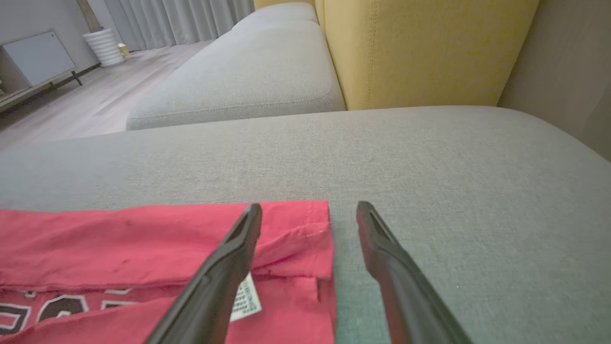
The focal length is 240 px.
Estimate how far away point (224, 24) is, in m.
3.140
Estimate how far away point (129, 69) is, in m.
2.478
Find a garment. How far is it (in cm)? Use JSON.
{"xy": [132, 251], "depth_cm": 18.0}
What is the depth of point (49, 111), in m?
1.761
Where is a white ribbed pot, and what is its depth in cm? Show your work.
Position in the image: (100, 39)
Opposite edges: (94, 52), (116, 42)
Span in the image = sqrt((116 - 94)^2 + (52 - 42)^2) = 24 px
Real span: about 26.8 cm
Depth = focal length * real span / span in the image = 240 * 26.8 / 24 = 268.0 cm
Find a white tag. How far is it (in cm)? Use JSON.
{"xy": [247, 305], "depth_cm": 14.6}
